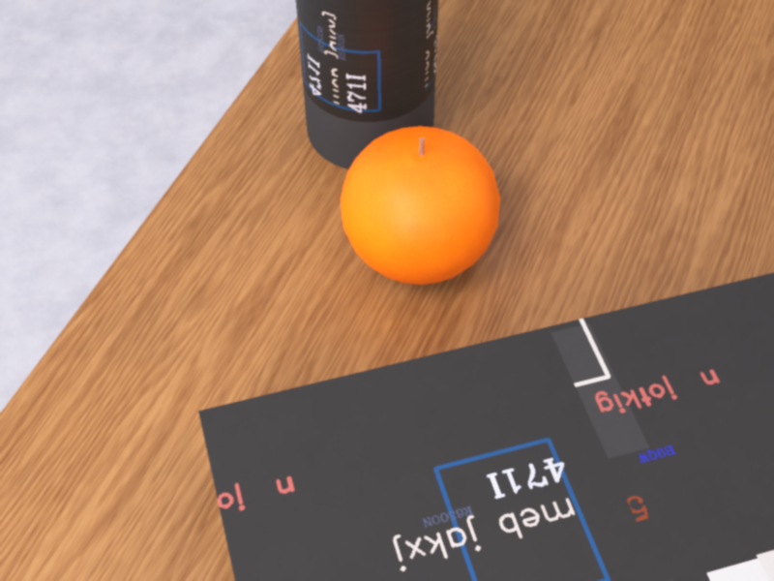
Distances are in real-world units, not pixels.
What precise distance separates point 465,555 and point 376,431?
68mm

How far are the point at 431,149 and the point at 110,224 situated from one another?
1.387 m

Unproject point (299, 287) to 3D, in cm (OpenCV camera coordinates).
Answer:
(-4.7, -0.2, 61.8)

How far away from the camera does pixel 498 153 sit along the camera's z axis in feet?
2.222

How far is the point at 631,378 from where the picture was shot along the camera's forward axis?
518 millimetres

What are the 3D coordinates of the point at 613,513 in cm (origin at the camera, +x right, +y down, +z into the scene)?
(9.4, 9.2, 47.7)

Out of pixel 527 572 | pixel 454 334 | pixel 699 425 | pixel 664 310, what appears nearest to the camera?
pixel 527 572

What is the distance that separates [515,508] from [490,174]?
0.602 feet

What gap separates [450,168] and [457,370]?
0.107 m

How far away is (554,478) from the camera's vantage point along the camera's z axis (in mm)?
487

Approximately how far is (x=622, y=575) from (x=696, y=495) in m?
0.050

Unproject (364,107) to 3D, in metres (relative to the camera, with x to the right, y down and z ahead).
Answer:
(-0.012, -0.100, 0.628)

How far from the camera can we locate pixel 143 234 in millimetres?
641

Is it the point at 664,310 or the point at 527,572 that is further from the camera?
the point at 664,310

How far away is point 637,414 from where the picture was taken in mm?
506

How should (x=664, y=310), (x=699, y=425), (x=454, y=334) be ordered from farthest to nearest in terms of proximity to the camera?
(x=454, y=334) → (x=664, y=310) → (x=699, y=425)

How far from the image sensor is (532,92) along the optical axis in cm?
70.8

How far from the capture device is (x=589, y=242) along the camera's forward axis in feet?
2.085

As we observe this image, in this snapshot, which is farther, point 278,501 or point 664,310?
point 664,310

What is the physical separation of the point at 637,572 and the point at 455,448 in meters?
0.090

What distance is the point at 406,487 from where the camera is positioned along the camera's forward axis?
485mm

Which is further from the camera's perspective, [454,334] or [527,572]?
[454,334]

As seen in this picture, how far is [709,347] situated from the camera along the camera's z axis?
1.731 feet
